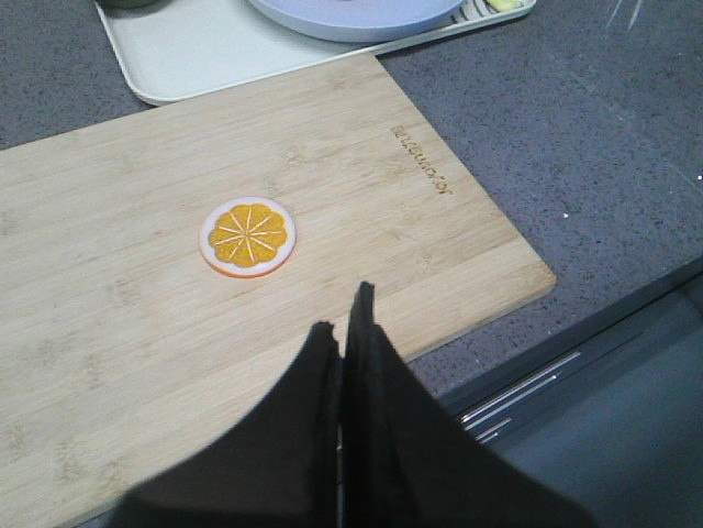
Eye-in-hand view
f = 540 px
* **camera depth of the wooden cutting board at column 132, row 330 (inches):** 11.4
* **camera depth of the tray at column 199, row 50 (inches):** 17.6
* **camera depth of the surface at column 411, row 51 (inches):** 18.4
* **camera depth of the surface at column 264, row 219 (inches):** 13.1
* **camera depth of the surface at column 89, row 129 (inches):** 14.5
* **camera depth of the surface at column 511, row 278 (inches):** 12.8
